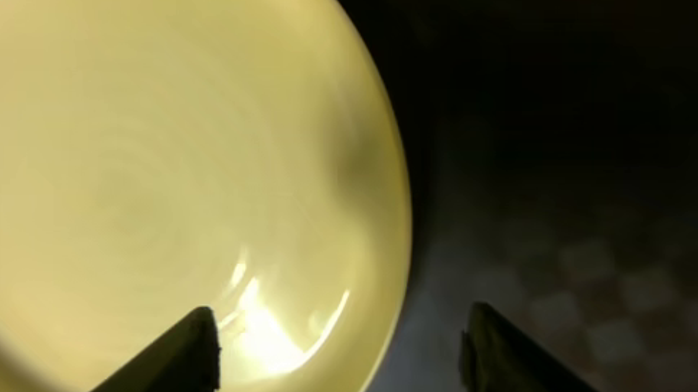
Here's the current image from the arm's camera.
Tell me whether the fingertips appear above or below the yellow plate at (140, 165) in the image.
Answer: below
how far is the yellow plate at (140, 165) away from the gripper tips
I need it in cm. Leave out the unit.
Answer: 9.5
